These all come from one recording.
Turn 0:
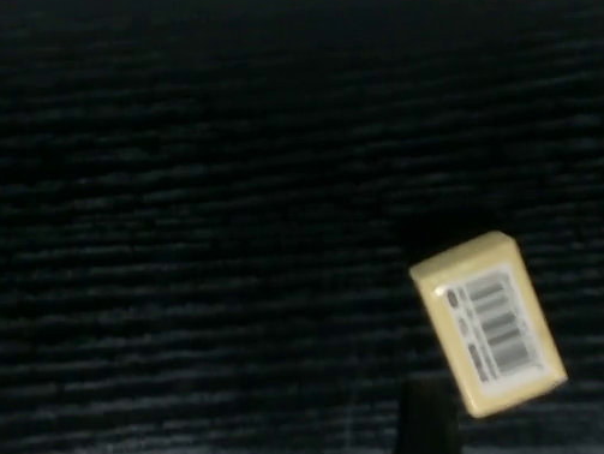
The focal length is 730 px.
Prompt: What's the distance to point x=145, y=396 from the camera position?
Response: 0.174 meters

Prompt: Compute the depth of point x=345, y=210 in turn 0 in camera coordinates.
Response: 0.170 meters

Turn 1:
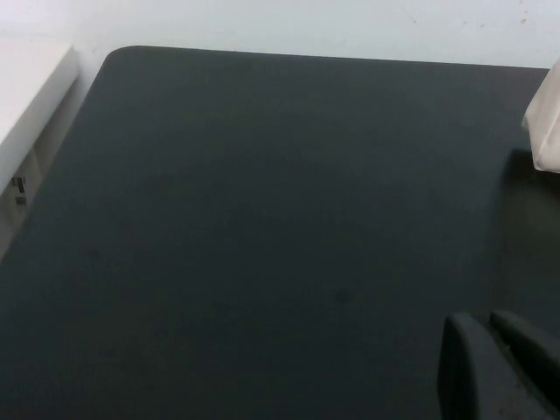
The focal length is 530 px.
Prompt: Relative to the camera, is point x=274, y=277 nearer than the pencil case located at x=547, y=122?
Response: yes

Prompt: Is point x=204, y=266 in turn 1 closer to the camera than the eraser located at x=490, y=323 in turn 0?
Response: no

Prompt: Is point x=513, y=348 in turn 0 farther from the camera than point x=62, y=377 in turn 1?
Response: no

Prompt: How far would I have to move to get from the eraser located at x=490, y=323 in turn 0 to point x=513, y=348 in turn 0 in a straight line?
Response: 0.008 meters

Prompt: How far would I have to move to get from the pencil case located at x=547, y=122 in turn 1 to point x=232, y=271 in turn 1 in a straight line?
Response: 0.271 meters

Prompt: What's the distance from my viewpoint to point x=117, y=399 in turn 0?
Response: 0.174 meters

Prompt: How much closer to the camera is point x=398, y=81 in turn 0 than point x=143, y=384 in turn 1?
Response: 0.087 meters

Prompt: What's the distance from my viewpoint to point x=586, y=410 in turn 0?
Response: 0.174 meters

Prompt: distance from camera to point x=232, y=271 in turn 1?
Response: 0.314 meters

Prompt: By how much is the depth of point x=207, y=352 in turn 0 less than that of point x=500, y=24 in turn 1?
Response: 0.381 meters

